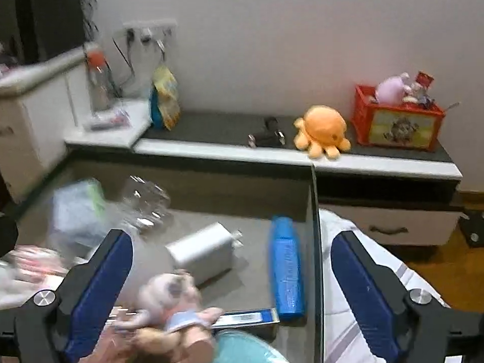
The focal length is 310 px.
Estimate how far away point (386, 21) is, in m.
1.021
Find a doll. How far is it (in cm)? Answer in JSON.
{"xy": [176, 308], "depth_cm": 16.8}
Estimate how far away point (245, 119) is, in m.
1.266
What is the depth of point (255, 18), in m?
1.118
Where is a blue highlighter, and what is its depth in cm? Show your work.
Position in the image: (287, 268)
Edges: (269, 270), (301, 267)
Apparent size = √((301 - 269)² + (270 - 267)²) = 32 px
Physical size ≈ 2.6 cm
Depth = focal length · physical size / apparent size = 310 · 2.6 / 32 = 25.2 cm
